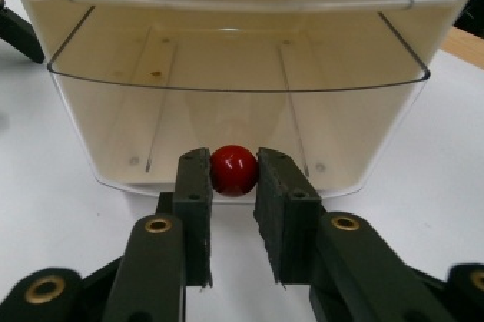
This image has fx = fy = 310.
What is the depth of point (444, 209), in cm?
16.1
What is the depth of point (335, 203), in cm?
16.3
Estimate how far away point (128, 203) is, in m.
0.162
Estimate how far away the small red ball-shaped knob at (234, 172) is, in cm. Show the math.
Actual span ~ 1.6 cm
Edge pixels: (234, 145), (234, 196)
Span in pixels = 196 - 145 = 51 px
Depth = focal length * actual span / span in pixels = 310 * 1.6 / 51 = 9.7 cm
